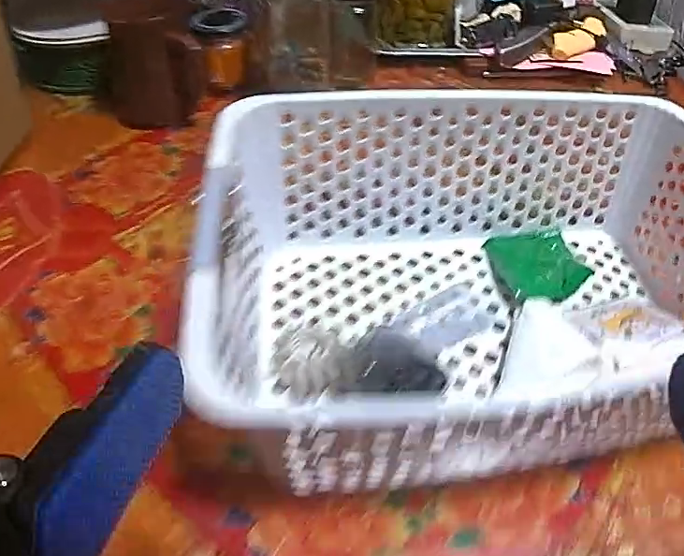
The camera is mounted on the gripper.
I'm trying to figure out if the counter seen at (348, 535) or the green pouch seen at (535, 266) is closer to the camera. Which?
Answer: Should be the counter.
What is the true 3D distance from the spot at pixel (269, 197) to the counter seen at (348, 535)? Report lengths in m.
Answer: Just about 0.209 m.
Measure the straight-line distance from the basket seen at (510, 411) to the white packet seen at (549, 343). Report lengths in m.
Answer: 0.132 m or so.
If you stretched a string from the green pouch seen at (535, 266) straight to the spot at pixel (330, 241), how long would it be? Report lengths in m.
Answer: Best guess: 0.143 m.
